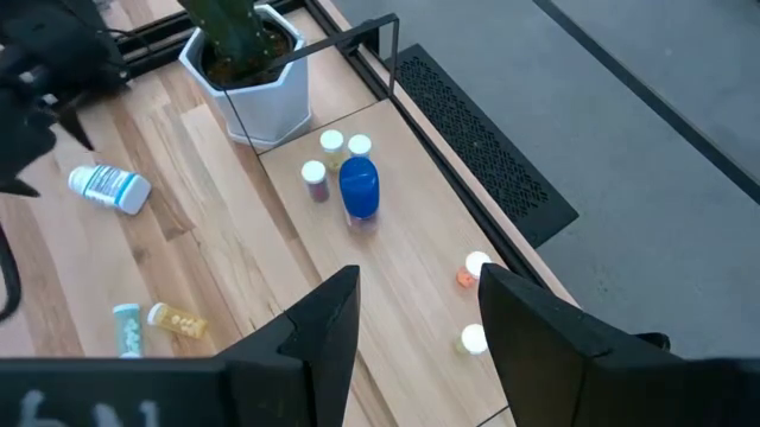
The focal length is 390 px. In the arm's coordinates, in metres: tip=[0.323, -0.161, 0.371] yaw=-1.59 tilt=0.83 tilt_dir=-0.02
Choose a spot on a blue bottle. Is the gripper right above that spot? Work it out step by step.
Blue bottle: at (360, 182)
Going straight down, the gripper lands at: (391, 374)
Error right in the picture ~ -0.033 m
Error up in the picture ~ 0.174 m
Picture right, in the arm's axes = (cos(yaw), sin(yaw)) = (cos(-1.59), sin(-1.59)) = (-0.019, -1.000)
Picture up, in the arm's axes = (-sin(yaw), cos(yaw)) = (1.000, -0.019)
Move = error right * picture right + error up * picture up = -0.033 * (-0.019, -1.000) + 0.174 * (1.000, -0.019) = (0.175, 0.030) m
Goal = tip + move = (0.323, -0.161) + (0.175, 0.030) = (0.498, -0.131) m
Distance to move = sqrt(0.175**2 + 0.030**2) = 0.178 m
Lined up (within 0.02 m)? 0.178 >= 0.02, so no
